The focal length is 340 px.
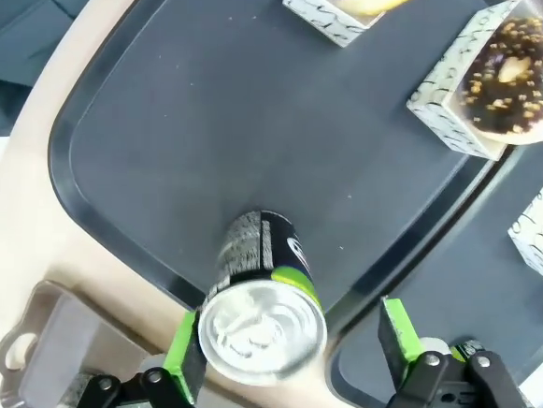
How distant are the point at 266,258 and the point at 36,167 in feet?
0.675

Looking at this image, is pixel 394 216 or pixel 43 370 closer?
pixel 394 216

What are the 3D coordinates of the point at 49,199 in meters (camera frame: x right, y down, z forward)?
(-0.176, -0.004, 0.229)

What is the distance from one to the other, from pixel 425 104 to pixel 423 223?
93 mm

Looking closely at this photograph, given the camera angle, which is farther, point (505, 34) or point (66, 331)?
point (66, 331)

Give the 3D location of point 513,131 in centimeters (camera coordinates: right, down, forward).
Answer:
(13.1, -4.0, 14.8)

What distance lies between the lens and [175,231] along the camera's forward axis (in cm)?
23.6

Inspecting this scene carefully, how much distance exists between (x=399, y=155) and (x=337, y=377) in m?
0.198

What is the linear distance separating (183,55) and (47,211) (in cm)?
16.2

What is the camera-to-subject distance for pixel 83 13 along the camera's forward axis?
19.3 centimetres

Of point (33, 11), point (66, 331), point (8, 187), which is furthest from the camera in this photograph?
point (66, 331)

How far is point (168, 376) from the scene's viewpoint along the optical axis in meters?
0.092

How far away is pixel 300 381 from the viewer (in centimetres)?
27.8

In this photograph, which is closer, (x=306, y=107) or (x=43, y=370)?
(x=306, y=107)

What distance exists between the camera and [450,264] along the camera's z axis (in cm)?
24.8

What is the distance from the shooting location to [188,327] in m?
0.121

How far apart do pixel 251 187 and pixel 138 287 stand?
12.2 cm

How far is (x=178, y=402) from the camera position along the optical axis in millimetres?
82

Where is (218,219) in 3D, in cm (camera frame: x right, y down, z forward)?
(-3.7, 1.1, 23.4)

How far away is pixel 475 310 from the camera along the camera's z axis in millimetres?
262

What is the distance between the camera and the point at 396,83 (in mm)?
210

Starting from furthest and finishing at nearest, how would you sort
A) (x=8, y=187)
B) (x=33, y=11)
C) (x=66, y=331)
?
(x=66, y=331) → (x=8, y=187) → (x=33, y=11)

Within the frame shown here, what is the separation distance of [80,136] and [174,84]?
0.079 metres
